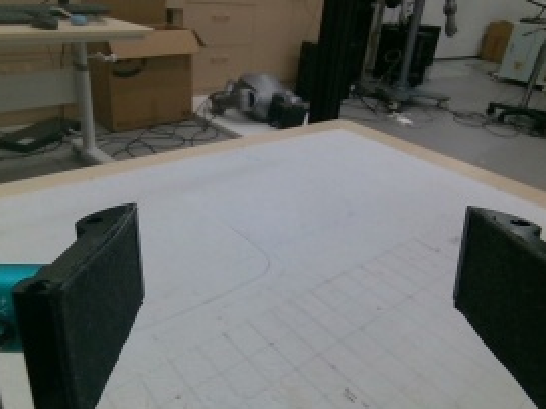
does the surface at x=377, y=73 exceed 7 feet in distance from the camera
(Y/N)
=> Y
does the surface at x=428, y=252 exceed 0.7 feet in distance from the camera
(Y/N)
=> Y
does the surface at x=301, y=63 exceed 20 feet in distance from the camera
(Y/N)
=> N
does the surface at x=418, y=162 exceed 3 feet in distance from the camera
(Y/N)
=> N
does the surface at x=295, y=270 exceed 0.68 feet in distance from the camera
(Y/N)
=> Y
does the surface at x=194, y=121 exceed 18 feet in distance from the camera
(Y/N)
=> N
Checking: how far is the surface at x=464, y=57 from my camera right now in feet? Number only.
=> 17.6
Length of the straight line joining the surface at x=464, y=57 and the surface at x=377, y=73 in feet? Number only.
=> 7.1
